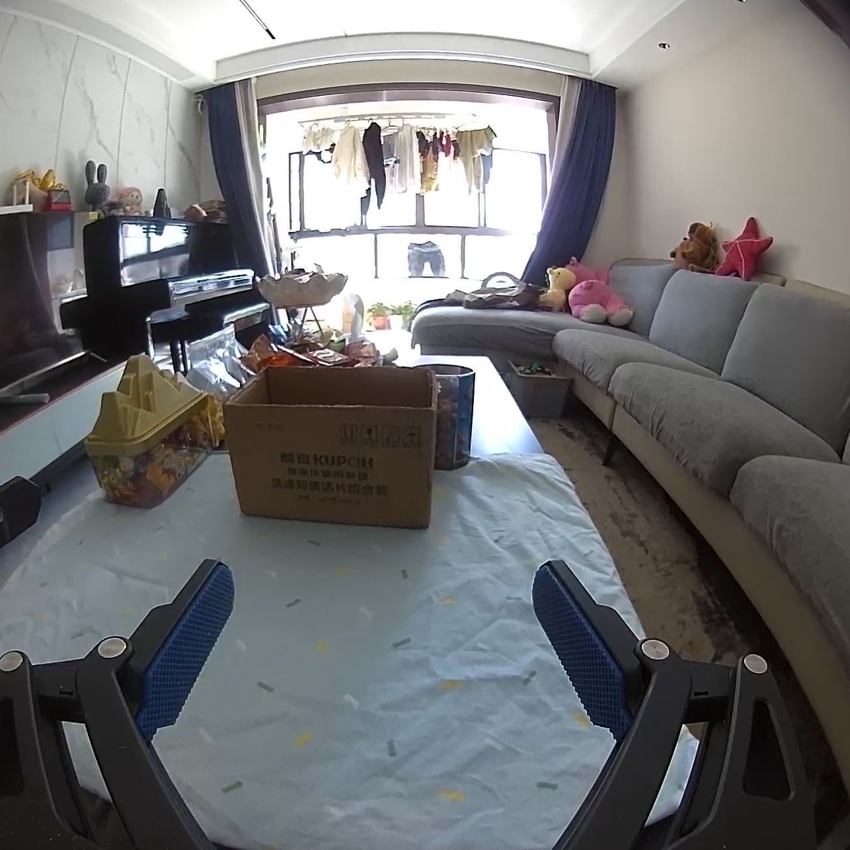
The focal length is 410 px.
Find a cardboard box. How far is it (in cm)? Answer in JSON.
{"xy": [324, 445], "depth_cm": 42.1}
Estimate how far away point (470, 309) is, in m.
2.135
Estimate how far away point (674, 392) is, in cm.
91.0
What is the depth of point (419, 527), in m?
0.459
